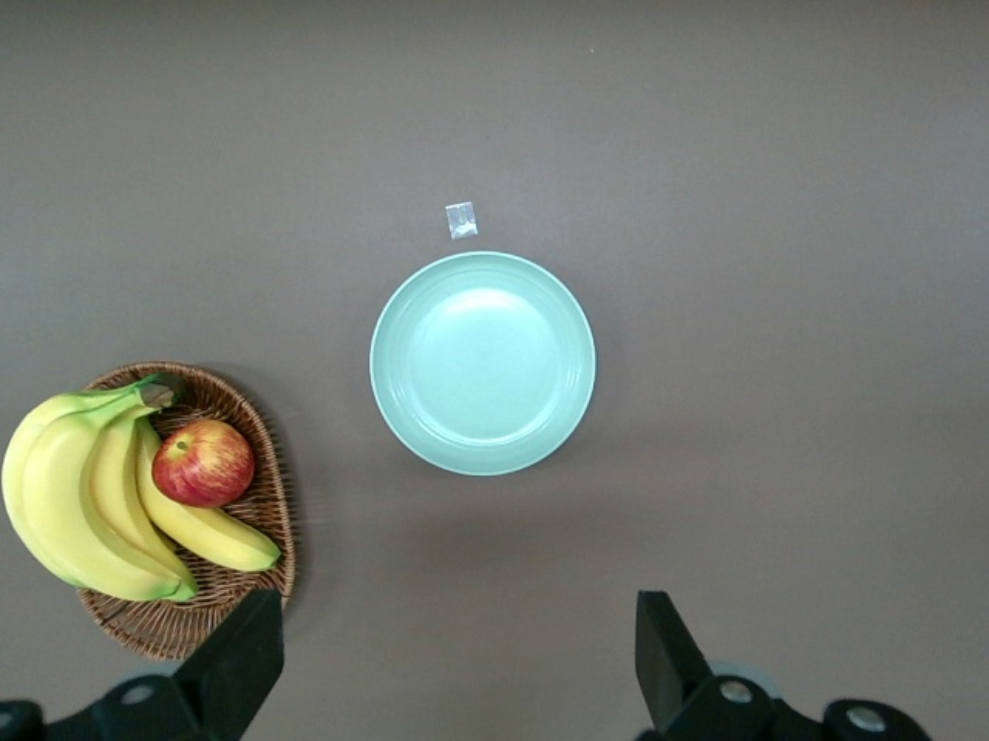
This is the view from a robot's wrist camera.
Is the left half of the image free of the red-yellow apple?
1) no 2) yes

1

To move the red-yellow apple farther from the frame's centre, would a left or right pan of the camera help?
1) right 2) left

1

